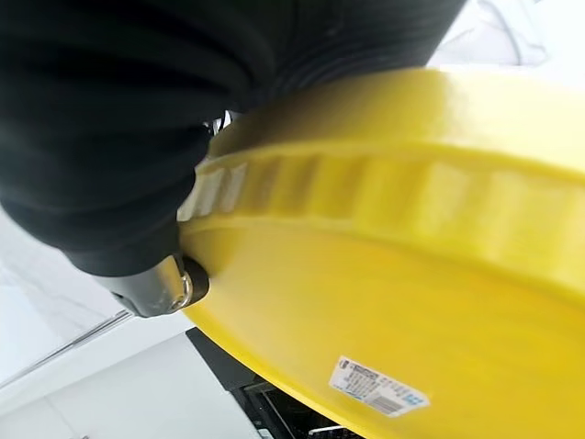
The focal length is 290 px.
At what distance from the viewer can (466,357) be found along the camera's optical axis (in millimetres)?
102

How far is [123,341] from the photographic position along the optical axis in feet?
1.040

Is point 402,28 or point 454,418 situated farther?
point 454,418

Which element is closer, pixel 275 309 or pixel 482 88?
pixel 482 88

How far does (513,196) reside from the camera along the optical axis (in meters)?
0.048

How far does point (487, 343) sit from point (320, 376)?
91 millimetres

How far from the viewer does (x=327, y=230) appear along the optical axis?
0.060m

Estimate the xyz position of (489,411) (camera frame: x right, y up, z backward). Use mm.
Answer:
(84, -82, -121)

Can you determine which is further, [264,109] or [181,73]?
[264,109]

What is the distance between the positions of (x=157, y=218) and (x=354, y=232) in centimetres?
4.1

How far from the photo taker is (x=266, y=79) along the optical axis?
6.3 cm

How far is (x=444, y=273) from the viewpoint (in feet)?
0.248

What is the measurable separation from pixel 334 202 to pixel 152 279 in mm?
53

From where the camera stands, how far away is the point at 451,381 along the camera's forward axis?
0.117 m

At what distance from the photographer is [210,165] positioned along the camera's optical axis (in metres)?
0.081

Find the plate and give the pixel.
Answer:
(394, 275)

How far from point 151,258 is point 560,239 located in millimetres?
81

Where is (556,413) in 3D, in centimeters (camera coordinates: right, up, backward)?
(9.6, -7.1, -10.3)
